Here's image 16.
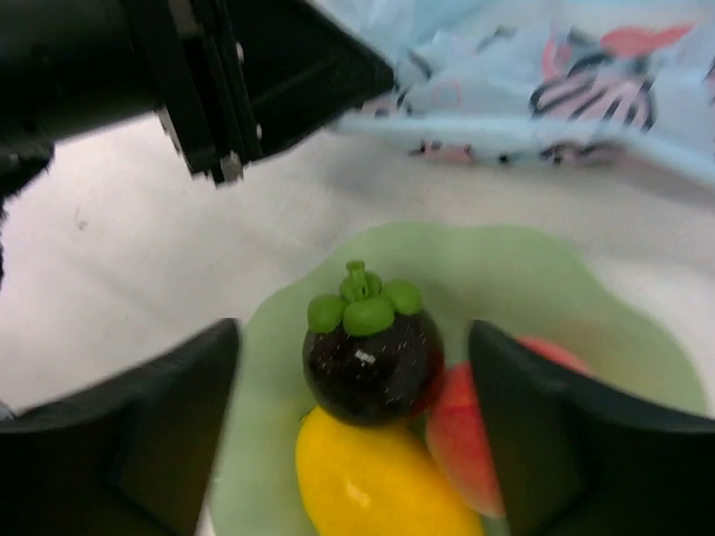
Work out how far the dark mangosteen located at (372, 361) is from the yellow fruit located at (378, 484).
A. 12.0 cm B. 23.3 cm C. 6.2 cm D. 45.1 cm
C. 6.2 cm

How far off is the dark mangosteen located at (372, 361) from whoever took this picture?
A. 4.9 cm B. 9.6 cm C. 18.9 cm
C. 18.9 cm

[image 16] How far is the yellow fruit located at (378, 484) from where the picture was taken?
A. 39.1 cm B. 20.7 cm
B. 20.7 cm

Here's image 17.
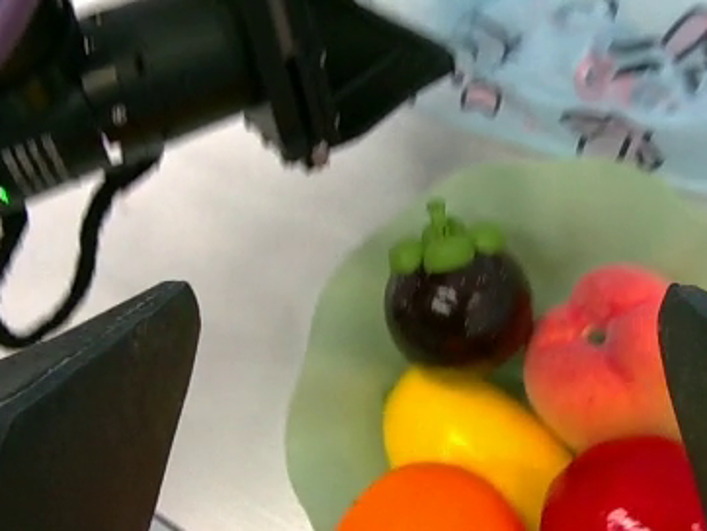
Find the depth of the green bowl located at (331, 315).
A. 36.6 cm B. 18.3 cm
A. 36.6 cm

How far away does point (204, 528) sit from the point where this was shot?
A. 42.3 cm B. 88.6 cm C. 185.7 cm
A. 42.3 cm

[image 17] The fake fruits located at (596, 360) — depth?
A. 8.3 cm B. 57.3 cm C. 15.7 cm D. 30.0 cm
D. 30.0 cm

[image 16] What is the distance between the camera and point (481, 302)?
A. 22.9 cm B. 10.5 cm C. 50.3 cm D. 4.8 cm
A. 22.9 cm

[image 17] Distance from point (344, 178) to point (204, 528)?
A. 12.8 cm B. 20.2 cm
B. 20.2 cm

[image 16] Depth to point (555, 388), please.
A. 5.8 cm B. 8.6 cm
B. 8.6 cm

